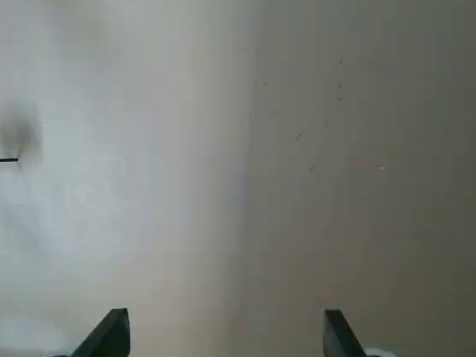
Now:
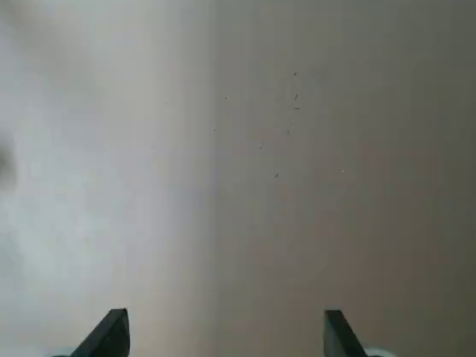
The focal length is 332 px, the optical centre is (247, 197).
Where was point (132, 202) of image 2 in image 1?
[159, 187]
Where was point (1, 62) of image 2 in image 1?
[30, 32]
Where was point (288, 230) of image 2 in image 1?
[317, 227]
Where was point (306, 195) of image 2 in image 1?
[339, 192]
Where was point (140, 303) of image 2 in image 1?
[160, 289]
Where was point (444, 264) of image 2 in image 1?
out of view
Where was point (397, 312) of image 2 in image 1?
[421, 316]
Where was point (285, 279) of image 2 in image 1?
[310, 276]
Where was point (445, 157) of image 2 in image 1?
out of view
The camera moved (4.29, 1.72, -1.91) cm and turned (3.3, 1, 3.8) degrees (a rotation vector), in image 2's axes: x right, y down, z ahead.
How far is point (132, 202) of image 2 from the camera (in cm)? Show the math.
Match in image 1: (159, 187)
Lens distortion: small
Corrected for the turn = (159, 187) rotated by (-3.3, -1, -3.8) degrees = (153, 212)
Shift in x = 153 − 132 = 21 px
Pixels from centre = 153 − 247 = -94 px
Depth = (focal length × move right − pixels from centre × move ahead) / shift = (332 × 4.29 − (-94) × (-1.91)) / 21 = (1424.28 − 179.54) / 21 = 1244.74 / 21 = 59.3 cm
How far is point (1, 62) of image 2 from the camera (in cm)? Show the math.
Match in image 1: (30, 32)
Lens distortion: small
Corrected for the turn = (30, 32) rotated by (-3.3, -1, -3.8) degrees = (18, 68)
Shift in x = 18 − 1 = 17 px
Pixels from centre = 18 − 247 = -229 px
Depth = (focal length × move right − pixels from centre × move ahead) / shift = (332 × 4.29 − (-229) × (-1.91)) / 17 = (1424.28 − 437.39) / 17 = 986.89 / 17 = 58.1 cm
